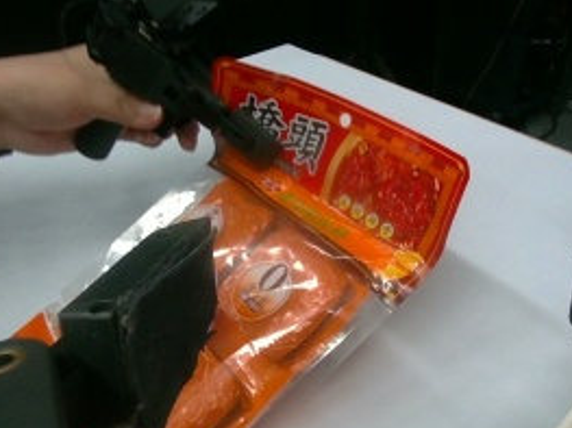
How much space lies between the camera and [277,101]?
1.005ft

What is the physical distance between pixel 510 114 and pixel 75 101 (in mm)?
1659

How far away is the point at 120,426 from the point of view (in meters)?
0.068

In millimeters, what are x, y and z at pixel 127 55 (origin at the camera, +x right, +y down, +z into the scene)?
(-92, -93, 294)

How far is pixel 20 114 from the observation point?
12.77 inches

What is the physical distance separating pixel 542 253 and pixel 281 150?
20.4cm

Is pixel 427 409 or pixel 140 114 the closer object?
pixel 427 409

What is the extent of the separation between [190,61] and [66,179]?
0.219 m

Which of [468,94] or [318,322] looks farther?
[468,94]

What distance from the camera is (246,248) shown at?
0.977 feet

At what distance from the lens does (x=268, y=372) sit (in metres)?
0.244

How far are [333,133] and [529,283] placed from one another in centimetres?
17.0

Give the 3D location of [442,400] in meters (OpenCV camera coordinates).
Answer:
(0.086, 0.103, 0.249)

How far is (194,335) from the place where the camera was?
0.280ft

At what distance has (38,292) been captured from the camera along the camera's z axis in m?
0.358

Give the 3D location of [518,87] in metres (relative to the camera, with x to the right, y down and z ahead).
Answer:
(0.827, -0.450, 1.597)

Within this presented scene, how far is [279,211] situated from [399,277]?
9.3 cm

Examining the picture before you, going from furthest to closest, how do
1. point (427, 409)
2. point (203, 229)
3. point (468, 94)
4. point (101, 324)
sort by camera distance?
point (468, 94) → point (427, 409) → point (203, 229) → point (101, 324)

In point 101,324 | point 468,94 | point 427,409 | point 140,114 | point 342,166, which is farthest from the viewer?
point 468,94

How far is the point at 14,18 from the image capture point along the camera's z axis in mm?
1047

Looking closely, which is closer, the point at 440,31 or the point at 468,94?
the point at 440,31

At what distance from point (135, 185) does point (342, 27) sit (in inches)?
54.38

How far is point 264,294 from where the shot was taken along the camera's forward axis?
27.4 cm
